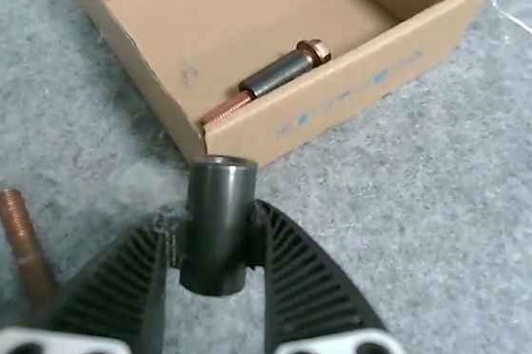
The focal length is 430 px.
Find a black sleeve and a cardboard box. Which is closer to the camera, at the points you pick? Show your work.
Black sleeve: pixel (216, 221), depth ≈ 12.2 cm
Cardboard box: pixel (354, 88), depth ≈ 18.9 cm
Depths: 12.2 < 18.9
Answer: black sleeve
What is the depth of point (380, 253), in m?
0.176
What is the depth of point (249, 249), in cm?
12.5
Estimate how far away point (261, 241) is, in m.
0.117
